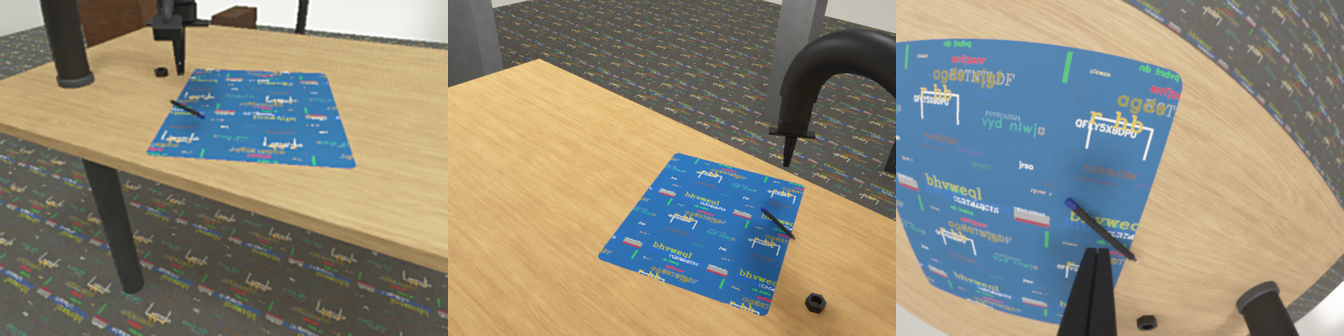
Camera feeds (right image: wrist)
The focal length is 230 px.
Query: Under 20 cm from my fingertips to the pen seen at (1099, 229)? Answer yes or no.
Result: Yes.
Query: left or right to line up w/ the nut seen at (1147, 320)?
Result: That's right.
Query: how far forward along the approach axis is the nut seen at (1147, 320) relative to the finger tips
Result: 11.0 cm from the fingertips.
